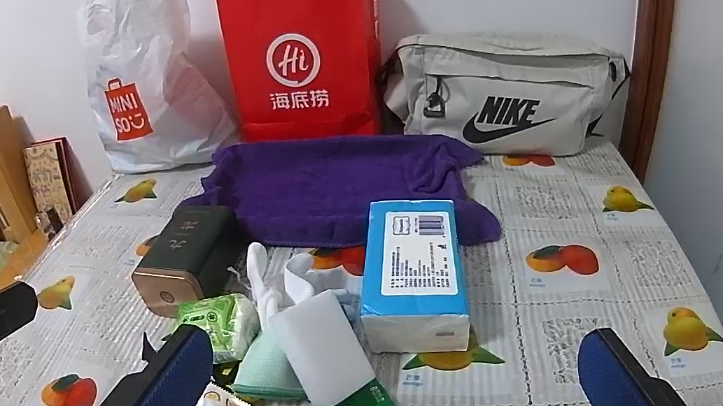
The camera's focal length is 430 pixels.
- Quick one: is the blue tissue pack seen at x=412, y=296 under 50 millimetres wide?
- Nope.
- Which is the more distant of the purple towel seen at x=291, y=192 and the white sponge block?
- The purple towel.
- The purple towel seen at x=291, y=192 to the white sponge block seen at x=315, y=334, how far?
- 311 millimetres.
